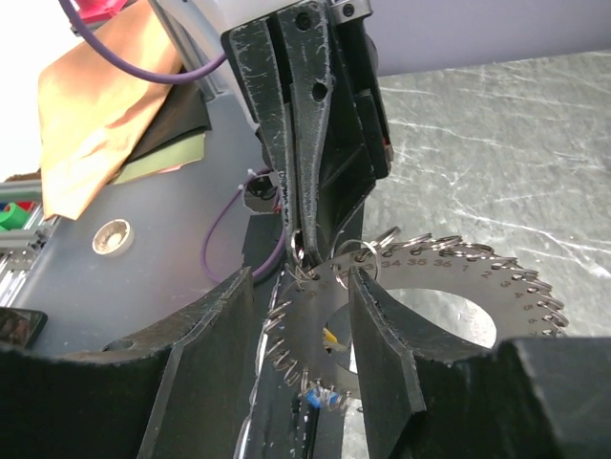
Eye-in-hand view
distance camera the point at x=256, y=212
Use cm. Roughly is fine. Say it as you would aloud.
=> fifty-six centimetres
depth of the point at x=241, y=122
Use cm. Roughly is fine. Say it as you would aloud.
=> seventy centimetres
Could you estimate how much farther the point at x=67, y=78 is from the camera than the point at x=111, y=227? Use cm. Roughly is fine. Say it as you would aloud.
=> sixteen centimetres
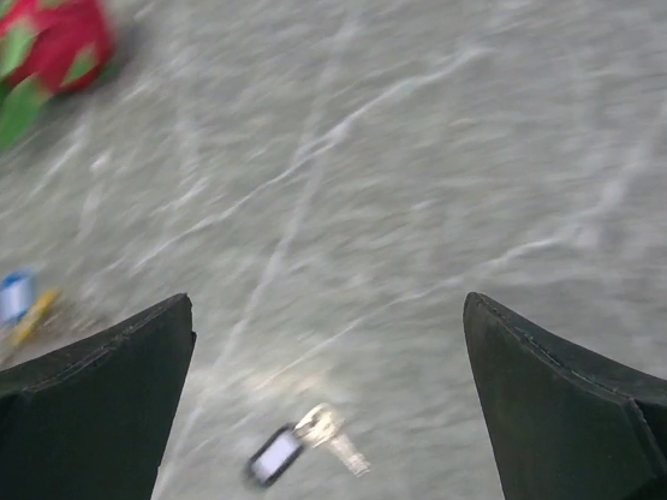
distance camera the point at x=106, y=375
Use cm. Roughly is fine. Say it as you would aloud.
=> ten centimetres
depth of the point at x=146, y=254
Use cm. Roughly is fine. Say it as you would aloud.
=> forty-one centimetres
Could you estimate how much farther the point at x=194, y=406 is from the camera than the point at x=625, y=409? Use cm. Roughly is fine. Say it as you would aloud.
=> twenty-eight centimetres
